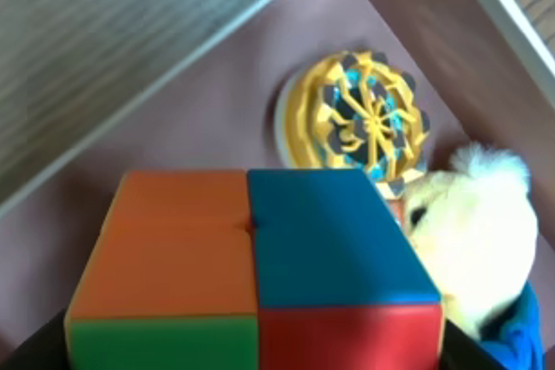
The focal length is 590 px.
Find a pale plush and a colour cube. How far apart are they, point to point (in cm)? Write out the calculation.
Pale plush: pixel (467, 211), depth ≈ 19.0 cm
Colour cube: pixel (256, 320), depth ≈ 7.6 cm
Gap in the image plane ≈ 6.7 cm
Depth gap = 19.0 - 7.6 = 11.4 cm
Distance = √(gap in the image plane² + depth gap²) = √(6.7² + 11.4²) = 13.2 cm
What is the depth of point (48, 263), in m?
0.223
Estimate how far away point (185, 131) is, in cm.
22.1
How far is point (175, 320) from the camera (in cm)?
7.5
